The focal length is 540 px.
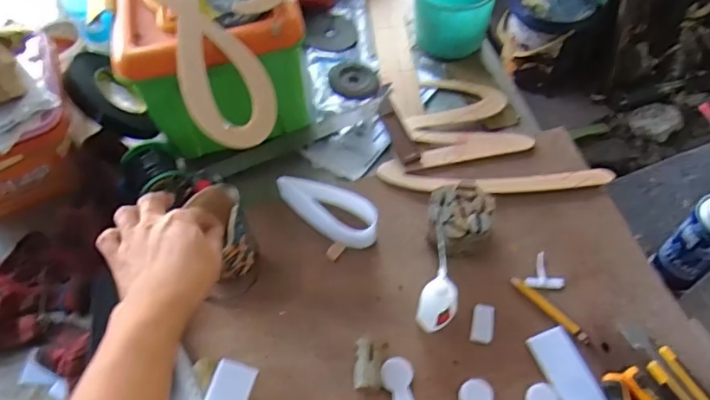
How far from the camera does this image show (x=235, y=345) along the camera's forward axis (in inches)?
22.35

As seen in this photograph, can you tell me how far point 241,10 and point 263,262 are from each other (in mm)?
284

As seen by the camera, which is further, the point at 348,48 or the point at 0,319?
the point at 348,48

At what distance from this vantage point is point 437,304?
532 millimetres

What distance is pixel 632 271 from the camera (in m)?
0.594

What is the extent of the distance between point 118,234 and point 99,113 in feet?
0.849

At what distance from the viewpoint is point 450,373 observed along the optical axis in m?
0.545

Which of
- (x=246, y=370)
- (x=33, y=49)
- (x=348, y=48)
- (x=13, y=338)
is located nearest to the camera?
(x=246, y=370)

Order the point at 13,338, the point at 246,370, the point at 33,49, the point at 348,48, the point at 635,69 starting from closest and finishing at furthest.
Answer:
1. the point at 246,370
2. the point at 13,338
3. the point at 33,49
4. the point at 348,48
5. the point at 635,69

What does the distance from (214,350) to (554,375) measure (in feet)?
1.136

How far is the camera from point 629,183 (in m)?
0.901

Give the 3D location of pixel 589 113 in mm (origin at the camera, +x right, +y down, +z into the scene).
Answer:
(661, -243, 1524)

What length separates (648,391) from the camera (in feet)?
1.661

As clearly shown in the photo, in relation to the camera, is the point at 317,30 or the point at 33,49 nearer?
the point at 33,49

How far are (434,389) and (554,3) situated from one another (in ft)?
4.040

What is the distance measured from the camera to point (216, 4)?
1.979ft

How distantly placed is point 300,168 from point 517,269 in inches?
11.87

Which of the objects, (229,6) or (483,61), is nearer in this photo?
(229,6)

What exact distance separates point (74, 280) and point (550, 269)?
54.8cm

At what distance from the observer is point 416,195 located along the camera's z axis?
66.1 centimetres

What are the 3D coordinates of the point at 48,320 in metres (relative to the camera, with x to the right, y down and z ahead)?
(-0.346, 0.136, 0.608)

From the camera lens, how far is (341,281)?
615 mm

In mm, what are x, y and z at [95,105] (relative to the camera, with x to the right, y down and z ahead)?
(-330, -121, 686)
